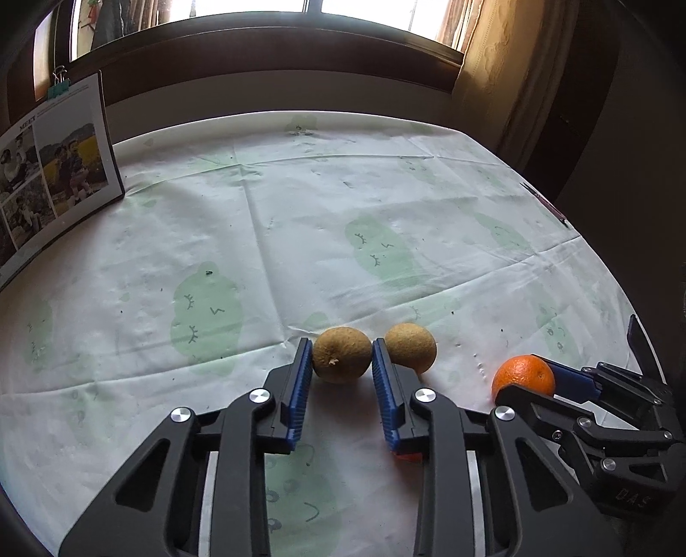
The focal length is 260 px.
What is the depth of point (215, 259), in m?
0.158
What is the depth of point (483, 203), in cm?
26.6
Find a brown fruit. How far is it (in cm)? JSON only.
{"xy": [341, 352], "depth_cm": 11.0}
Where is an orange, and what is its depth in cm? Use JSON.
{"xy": [530, 372], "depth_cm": 10.2}
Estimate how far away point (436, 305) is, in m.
0.161
